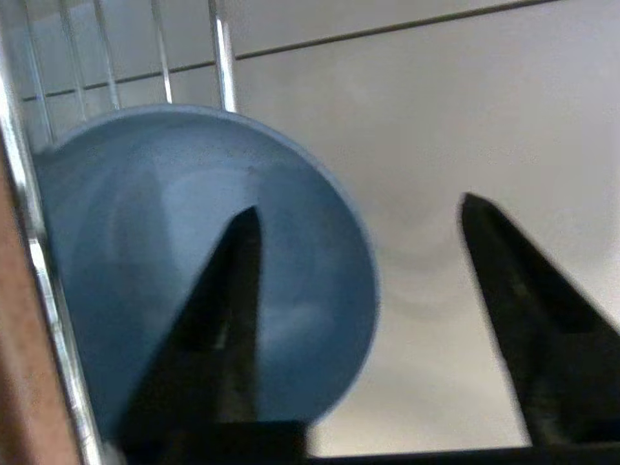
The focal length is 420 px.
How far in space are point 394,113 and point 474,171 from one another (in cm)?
5.9

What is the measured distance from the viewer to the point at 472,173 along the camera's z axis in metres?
0.23

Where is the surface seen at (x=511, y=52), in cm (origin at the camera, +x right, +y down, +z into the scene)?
(10.3, -9.1, 20.7)

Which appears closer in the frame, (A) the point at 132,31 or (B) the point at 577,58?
(B) the point at 577,58

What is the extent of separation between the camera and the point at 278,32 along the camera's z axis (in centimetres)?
28.2

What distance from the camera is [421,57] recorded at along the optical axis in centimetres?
23.3

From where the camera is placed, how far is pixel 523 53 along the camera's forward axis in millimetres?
205

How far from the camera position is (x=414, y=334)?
0.28 meters

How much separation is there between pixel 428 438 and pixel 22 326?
0.888ft

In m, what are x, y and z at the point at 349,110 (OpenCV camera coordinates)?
(0.026, -0.078, 0.267)

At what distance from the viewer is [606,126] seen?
7.56 inches

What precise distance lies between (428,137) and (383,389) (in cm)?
18.5

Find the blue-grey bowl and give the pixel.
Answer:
(134, 259)

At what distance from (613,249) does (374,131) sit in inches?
5.75

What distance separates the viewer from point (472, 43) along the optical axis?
21.7 centimetres

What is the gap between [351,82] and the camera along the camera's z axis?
261 millimetres

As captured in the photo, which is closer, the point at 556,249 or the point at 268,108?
the point at 556,249
